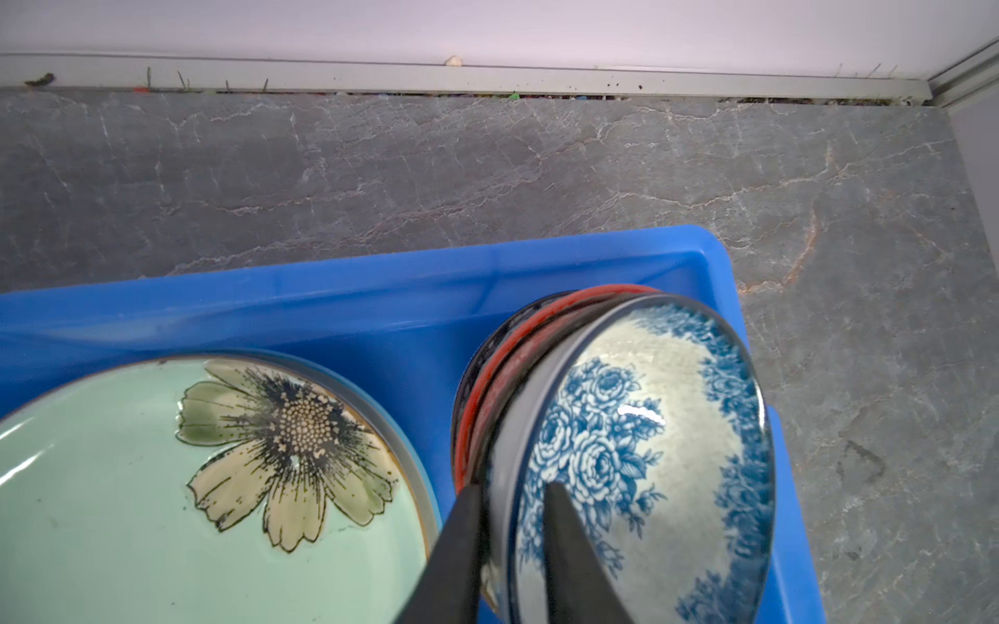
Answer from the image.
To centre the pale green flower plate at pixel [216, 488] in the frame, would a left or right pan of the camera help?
left

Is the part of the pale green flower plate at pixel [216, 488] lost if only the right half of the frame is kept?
yes

